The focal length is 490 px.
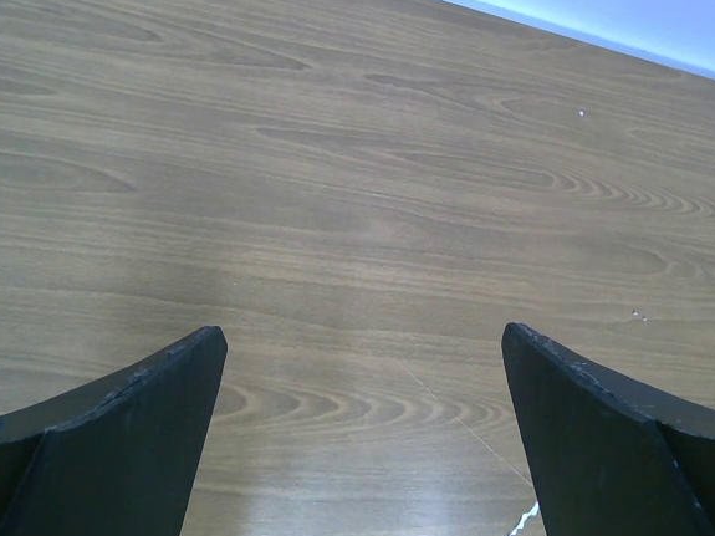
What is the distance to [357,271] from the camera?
37.9 centimetres

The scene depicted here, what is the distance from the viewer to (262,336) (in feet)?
1.135

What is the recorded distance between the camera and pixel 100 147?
367 mm

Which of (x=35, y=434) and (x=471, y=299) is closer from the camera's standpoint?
(x=35, y=434)

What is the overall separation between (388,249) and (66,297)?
0.762 ft

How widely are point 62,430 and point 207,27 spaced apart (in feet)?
1.409

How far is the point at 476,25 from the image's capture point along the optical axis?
0.501 meters

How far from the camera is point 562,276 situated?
42.4 cm

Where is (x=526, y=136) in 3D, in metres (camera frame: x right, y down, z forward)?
(0.163, -0.127, 0.467)

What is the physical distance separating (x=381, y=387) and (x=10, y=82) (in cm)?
35.7

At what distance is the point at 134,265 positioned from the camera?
344 millimetres

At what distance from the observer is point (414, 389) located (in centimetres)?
36.0

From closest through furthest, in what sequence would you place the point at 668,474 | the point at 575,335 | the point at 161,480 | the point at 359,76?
the point at 668,474 → the point at 161,480 → the point at 575,335 → the point at 359,76

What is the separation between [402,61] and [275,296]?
26.1cm

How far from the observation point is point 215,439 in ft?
1.041

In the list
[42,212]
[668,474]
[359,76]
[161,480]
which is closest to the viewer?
[668,474]

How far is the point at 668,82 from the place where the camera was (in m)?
0.544

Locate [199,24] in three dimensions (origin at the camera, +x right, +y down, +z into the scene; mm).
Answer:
(-136, -210, 423)

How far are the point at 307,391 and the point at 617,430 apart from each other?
278mm

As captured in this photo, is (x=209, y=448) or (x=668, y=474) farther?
(x=209, y=448)

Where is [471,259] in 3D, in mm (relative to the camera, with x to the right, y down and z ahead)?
(96, -7, 407)

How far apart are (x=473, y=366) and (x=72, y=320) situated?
288mm

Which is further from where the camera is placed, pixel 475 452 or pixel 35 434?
pixel 475 452
